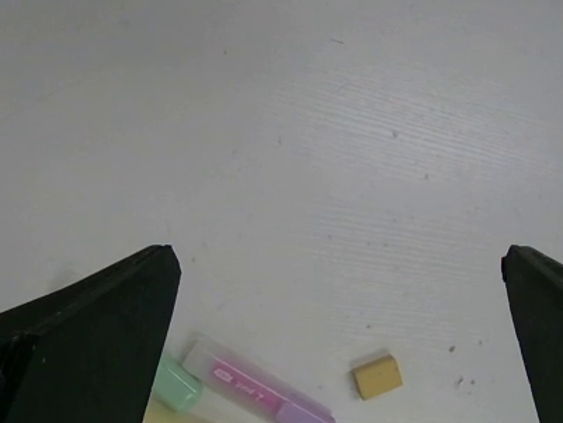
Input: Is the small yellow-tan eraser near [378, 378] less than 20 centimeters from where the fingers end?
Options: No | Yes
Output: No
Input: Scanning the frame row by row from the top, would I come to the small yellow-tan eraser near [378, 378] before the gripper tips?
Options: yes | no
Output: no
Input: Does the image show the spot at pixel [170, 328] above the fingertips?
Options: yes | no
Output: no
